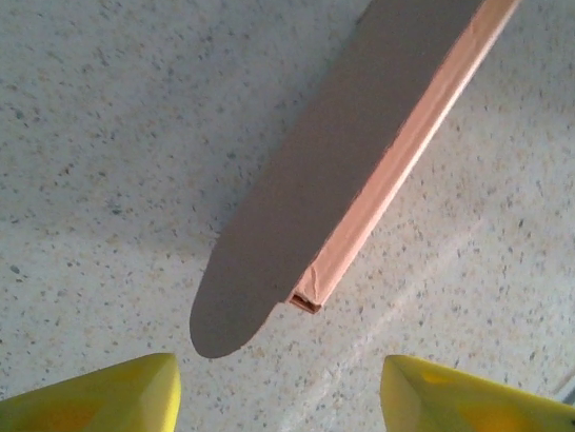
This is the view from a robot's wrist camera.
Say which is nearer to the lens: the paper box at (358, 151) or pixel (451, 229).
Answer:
the paper box at (358, 151)
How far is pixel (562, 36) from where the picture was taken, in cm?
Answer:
around 26.2 cm
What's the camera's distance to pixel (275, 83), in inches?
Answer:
around 9.4 in
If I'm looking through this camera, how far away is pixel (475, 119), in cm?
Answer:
around 25.6 cm
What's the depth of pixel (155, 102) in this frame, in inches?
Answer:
around 9.0 in
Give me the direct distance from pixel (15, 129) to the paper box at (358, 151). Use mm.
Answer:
around 201 mm
